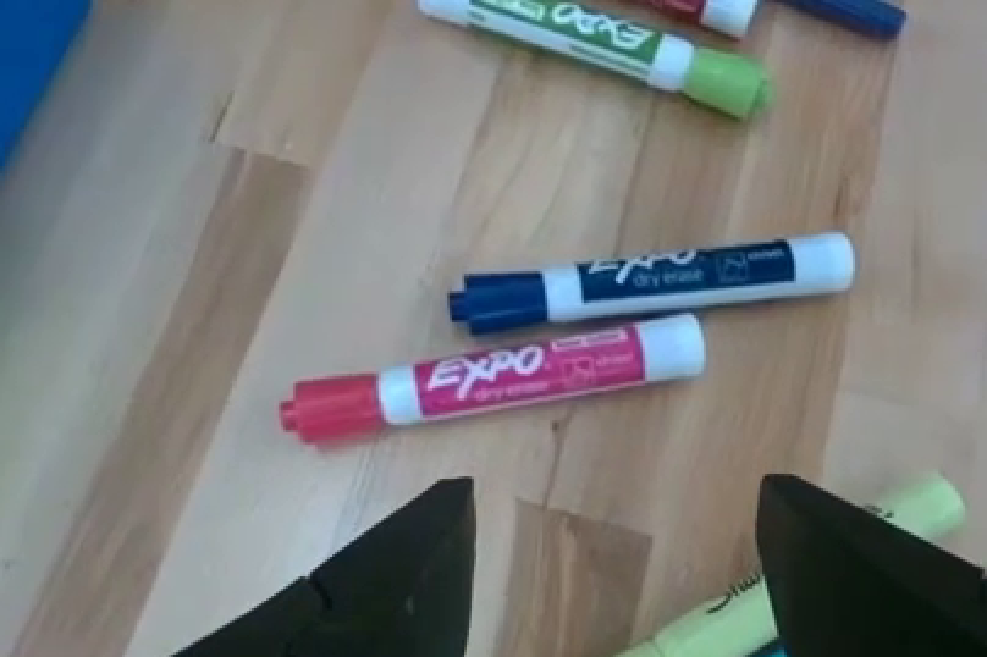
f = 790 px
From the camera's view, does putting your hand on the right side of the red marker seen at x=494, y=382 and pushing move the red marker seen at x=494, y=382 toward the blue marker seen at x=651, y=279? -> No.
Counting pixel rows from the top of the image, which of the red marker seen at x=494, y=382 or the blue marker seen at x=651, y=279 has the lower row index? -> The blue marker.
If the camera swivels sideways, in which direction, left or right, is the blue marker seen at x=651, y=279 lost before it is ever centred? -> Left.
